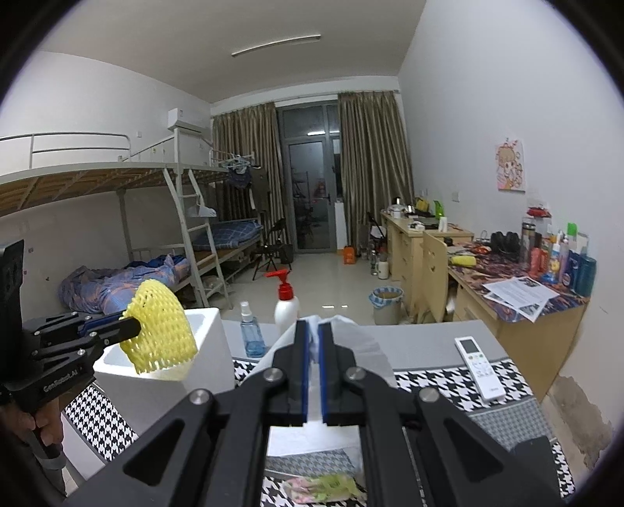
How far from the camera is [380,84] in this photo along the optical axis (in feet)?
9.948

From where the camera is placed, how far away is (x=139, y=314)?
171 millimetres

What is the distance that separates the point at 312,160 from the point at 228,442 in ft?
13.618

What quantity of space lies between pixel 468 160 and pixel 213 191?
12.864ft

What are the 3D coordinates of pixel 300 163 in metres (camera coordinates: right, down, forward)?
(-0.199, -1.734, 3.821)

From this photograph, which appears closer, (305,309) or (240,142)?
(305,309)

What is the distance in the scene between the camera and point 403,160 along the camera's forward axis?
10.878 ft

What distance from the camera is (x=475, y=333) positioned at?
1.527ft

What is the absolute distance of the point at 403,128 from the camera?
10.456ft

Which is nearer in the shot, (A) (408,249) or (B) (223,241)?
(A) (408,249)

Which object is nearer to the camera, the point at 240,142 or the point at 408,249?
the point at 408,249

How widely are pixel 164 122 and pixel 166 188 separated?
1030 mm

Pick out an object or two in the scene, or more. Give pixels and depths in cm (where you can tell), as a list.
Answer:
- white paper towel (351, 343)
- net (160, 332)
- houndstooth mat (437, 382)
- white remote (482, 367): 33.7 cm
- red-capped pump bottle (287, 304): 41.7 cm
- blue spray bottle (252, 335): 47.9 cm

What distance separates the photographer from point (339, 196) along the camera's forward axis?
3.858 m

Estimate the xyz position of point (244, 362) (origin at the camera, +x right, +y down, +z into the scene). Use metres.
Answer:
(-0.147, 0.208, 0.474)

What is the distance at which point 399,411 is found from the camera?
2.51 inches

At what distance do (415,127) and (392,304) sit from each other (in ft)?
8.514

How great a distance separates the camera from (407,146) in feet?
10.741
